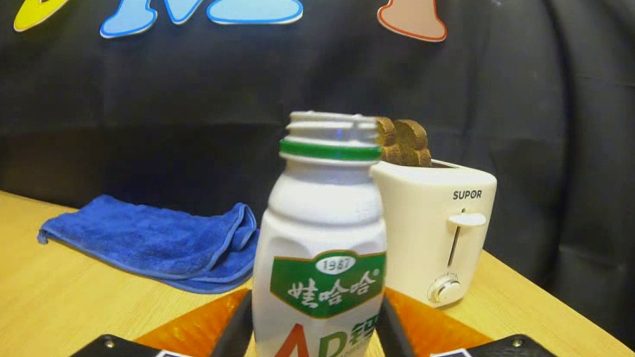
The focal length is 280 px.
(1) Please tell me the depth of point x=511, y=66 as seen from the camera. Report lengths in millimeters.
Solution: approx. 383 mm
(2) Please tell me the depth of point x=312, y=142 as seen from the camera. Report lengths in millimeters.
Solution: approx. 85 mm
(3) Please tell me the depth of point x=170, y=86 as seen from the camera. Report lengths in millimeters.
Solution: approx. 330 mm
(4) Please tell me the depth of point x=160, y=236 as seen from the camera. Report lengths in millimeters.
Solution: approx. 305 mm
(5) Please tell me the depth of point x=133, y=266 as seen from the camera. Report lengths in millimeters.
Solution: approx. 250 mm
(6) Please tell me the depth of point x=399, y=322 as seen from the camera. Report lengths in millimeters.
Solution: approx. 103 mm
